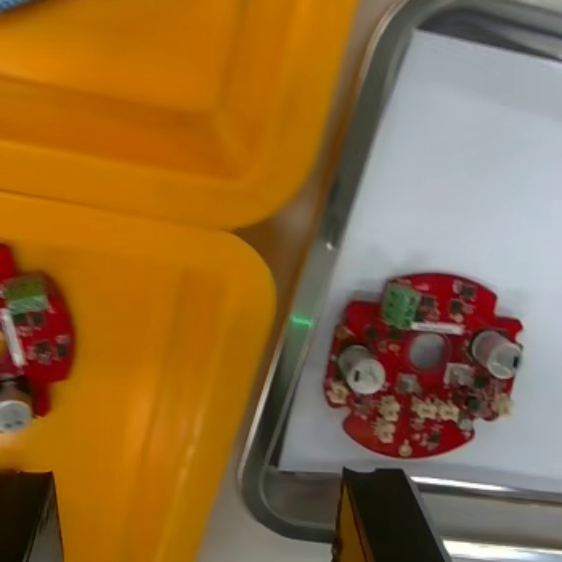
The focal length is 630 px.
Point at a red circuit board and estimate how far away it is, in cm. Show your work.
Position in the image: (415, 399)
Opposite edges: (329, 353), (513, 377)
Size in the image = √((513 - 329)² + (377 - 353)²) = 186 px
True size ≈ 7.9 cm
Distance = focal length · true size / size in the image = 630 · 7.9 / 186 = 26.8 cm
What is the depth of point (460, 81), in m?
0.251
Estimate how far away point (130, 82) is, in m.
0.242
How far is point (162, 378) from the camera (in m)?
0.282
